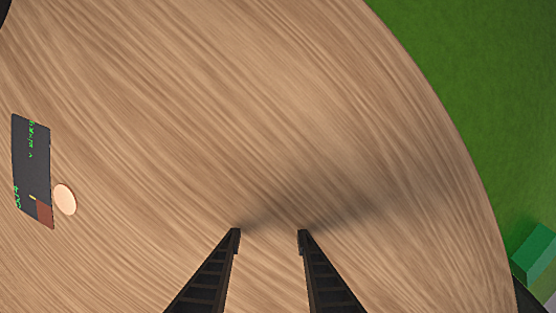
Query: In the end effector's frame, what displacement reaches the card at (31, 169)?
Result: 181 millimetres left, 39 millimetres up and 0 millimetres forward.
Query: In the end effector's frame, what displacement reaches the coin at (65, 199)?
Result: 145 millimetres left, 17 millimetres up and 2 millimetres back.
